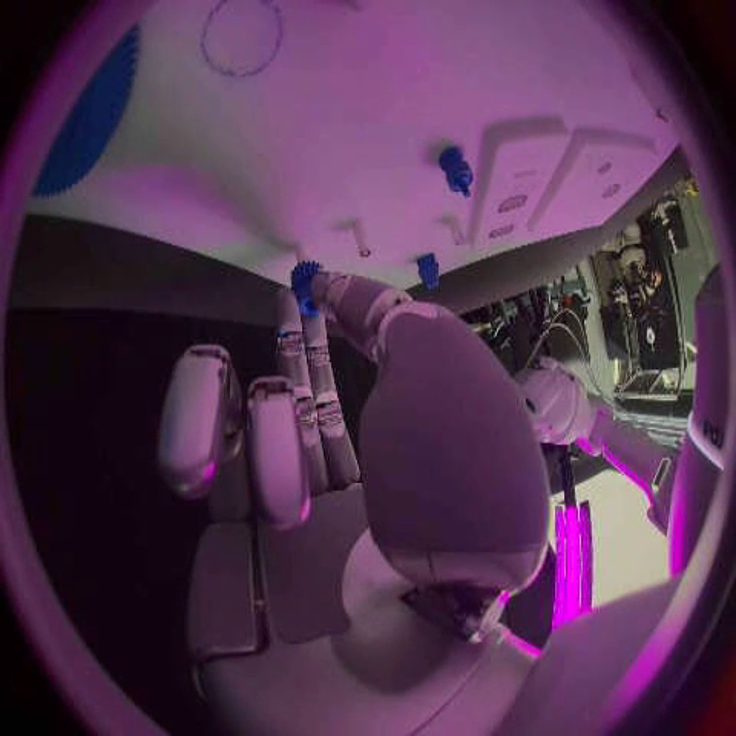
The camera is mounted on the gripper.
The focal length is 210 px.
For the surface at <253, 184> versus the surface at <428, 227>, closer to the camera is the surface at <253, 184>.
The surface at <463, 278> appears at a camera distance of 270 mm.
From where the picture was taken, the surface at <381, 137> is about 69 mm away.
The camera sees the surface at <354, 236> at a depth of 135 mm.
Looking at the surface at <497, 224> and the surface at <279, 192>, what sits nearer the lens is the surface at <279, 192>.
The real-world distance between the surface at <497, 224> and the surface at <428, 227> is approximately 63 mm.
